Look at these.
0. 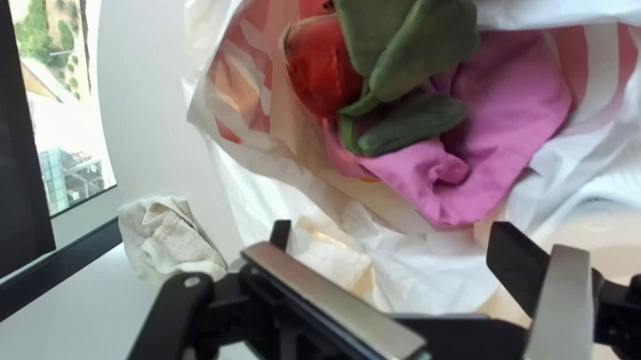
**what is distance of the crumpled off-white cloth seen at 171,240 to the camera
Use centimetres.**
60.3

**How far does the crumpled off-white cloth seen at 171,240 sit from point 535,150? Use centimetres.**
54.4

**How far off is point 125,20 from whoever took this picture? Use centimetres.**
48.7

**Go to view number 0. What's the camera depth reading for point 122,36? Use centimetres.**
50.1

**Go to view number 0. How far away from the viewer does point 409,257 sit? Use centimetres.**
26.4

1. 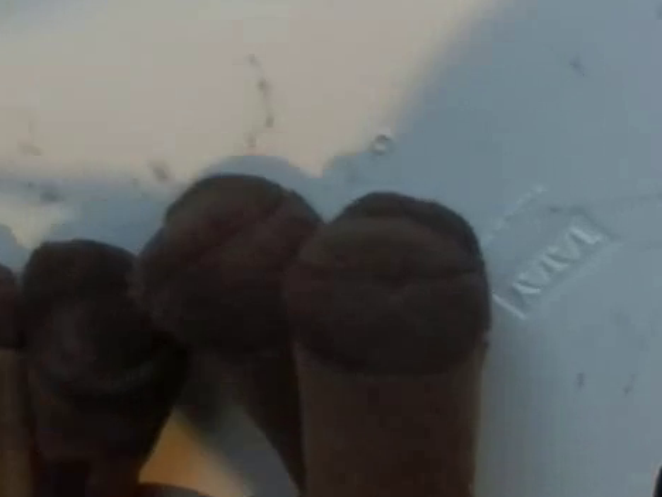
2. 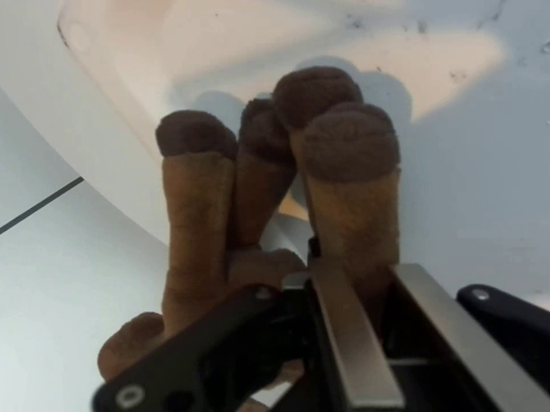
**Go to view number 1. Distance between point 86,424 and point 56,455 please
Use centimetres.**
1.0

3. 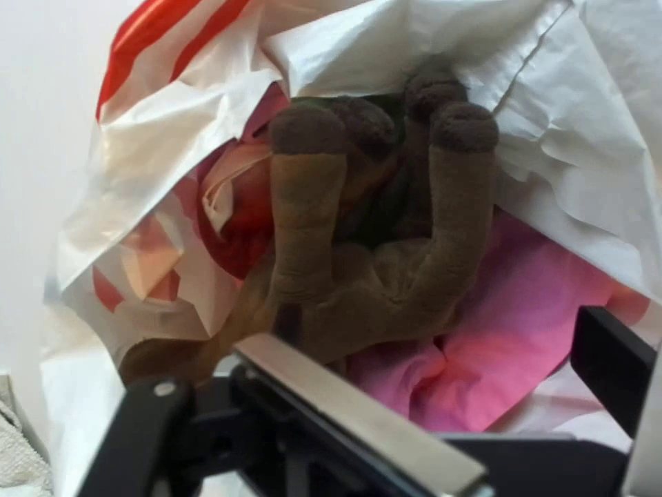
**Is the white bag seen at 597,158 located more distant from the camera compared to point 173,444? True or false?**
true

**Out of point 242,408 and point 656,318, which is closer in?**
point 242,408

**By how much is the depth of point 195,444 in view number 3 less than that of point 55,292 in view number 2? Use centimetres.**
76.2

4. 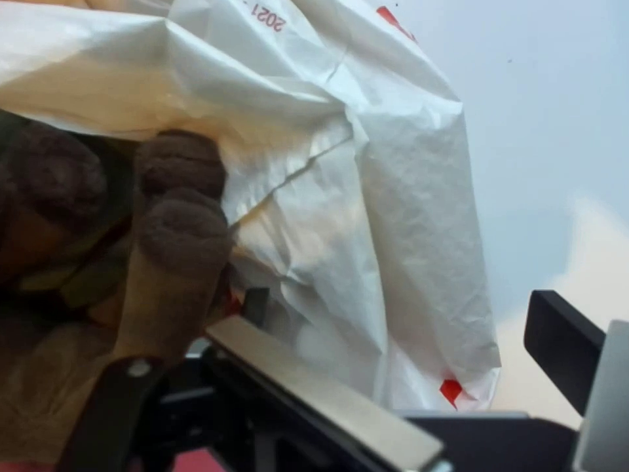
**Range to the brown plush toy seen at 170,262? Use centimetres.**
12.9

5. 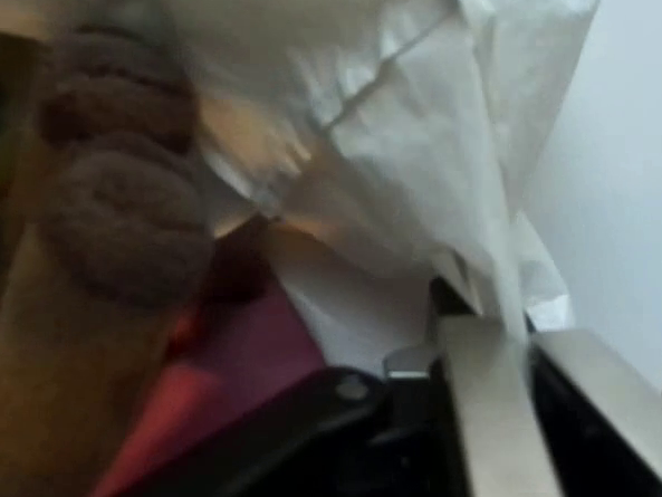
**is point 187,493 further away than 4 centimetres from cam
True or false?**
true

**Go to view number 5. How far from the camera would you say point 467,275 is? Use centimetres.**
13.8

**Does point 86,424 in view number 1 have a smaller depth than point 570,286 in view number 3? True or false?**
true

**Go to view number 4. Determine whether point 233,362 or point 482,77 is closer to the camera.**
point 233,362

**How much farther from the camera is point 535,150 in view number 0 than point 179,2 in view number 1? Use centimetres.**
7.9

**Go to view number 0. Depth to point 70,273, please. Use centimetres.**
129.7

